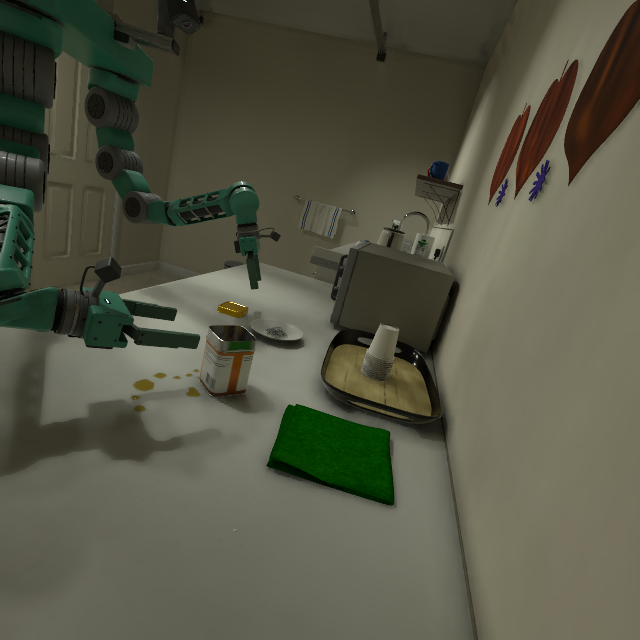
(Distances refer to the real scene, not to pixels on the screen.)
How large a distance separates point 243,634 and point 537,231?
2.131 feet

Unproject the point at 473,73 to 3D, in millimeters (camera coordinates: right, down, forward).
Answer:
(1290, -2071, 3231)

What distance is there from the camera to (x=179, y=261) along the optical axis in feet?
13.994

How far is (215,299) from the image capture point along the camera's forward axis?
123.7 cm

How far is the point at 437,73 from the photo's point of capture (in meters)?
3.289

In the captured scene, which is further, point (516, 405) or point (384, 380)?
point (384, 380)

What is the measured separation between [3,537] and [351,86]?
12.814 feet

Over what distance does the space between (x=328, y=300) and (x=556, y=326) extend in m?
1.191

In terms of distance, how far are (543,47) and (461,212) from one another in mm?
718

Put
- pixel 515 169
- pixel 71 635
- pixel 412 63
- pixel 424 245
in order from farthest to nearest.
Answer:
pixel 412 63
pixel 424 245
pixel 515 169
pixel 71 635

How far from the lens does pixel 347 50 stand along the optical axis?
3.403 metres

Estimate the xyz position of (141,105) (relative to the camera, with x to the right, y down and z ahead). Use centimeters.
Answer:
(-157.3, -189.0, 338.8)

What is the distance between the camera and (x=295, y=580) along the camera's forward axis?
0.408 metres

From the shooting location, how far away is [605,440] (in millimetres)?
298

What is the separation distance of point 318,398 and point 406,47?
139.84 inches

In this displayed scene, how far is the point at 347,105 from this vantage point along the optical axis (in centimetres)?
350.7

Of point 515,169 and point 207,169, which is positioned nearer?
point 515,169

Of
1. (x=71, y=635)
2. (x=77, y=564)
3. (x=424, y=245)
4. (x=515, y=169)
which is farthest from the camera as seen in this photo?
(x=424, y=245)

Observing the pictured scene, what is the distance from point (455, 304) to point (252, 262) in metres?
0.606

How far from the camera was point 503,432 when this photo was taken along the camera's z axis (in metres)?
0.496

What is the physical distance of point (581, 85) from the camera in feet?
2.042

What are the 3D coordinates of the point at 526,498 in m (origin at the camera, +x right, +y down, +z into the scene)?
(0.208, 0.180, 0.388)
